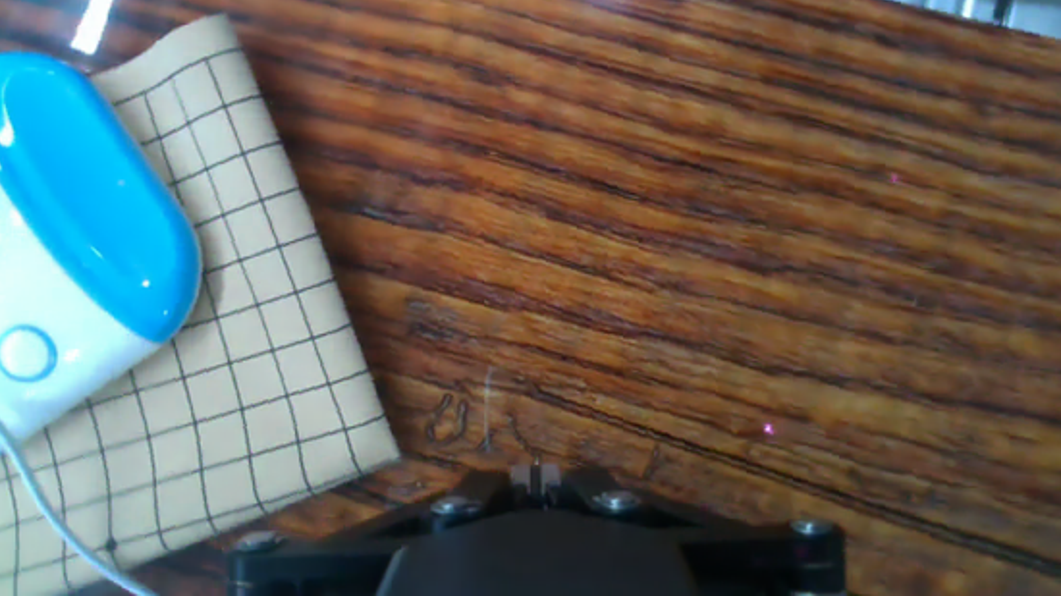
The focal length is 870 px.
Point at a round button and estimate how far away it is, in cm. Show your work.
Pixel: (26, 344)
Opposite edges: (26, 326), (26, 380)
Size in pixels = 380 - 326 = 54 px
Physical size: about 2.3 cm
Distance from the camera = focal length * physical size / size in pixels = 870 * 2.3 / 54 = 37.1 cm
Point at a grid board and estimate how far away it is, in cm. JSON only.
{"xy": [240, 423], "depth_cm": 39.8}
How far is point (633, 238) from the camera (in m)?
0.427
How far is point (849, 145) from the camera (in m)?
0.418
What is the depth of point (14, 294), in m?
0.371
